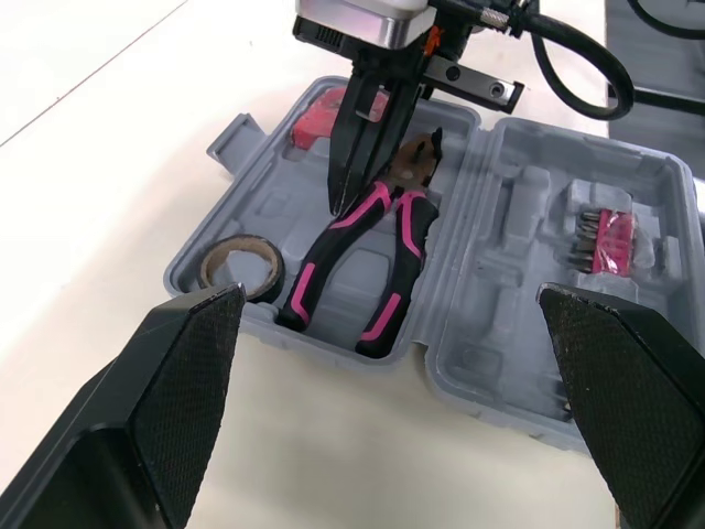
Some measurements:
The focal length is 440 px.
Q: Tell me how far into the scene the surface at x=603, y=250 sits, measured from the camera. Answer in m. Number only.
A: 0.219
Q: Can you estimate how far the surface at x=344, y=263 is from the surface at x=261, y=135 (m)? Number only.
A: 0.100
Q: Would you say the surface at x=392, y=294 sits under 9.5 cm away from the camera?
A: no
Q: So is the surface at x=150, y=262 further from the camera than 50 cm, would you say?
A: no
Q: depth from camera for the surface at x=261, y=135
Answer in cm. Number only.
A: 26.0
